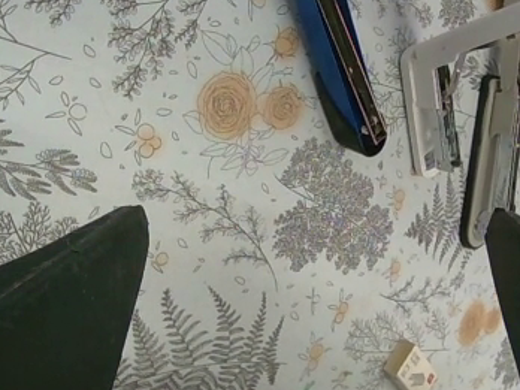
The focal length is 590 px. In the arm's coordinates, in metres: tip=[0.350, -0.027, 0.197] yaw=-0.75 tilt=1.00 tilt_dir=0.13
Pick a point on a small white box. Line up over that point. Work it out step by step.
Small white box: at (410, 369)
Going straight down, the gripper lands at: (54, 143)
Error right in the picture: about 0.266 m
Error up in the picture: about -0.218 m
Picture right, in the arm's axes = (cos(yaw), sin(yaw)) = (cos(-0.75), sin(-0.75)) = (0.732, -0.682)
Picture up, in the arm's axes = (-sin(yaw), cos(yaw)) = (0.682, 0.732)
Move = error right * picture right + error up * picture up = 0.266 * (0.732, -0.682) + (-0.218) * (0.682, 0.732) = (0.046, -0.341) m
Target = tip + move = (0.350, -0.027) + (0.046, -0.341) = (0.396, -0.368) m
Distance to move = sqrt(0.046^2 + (-0.341)^2) = 0.344 m
Lined up already (within 0.02 m)? 0.344 >= 0.02, so no
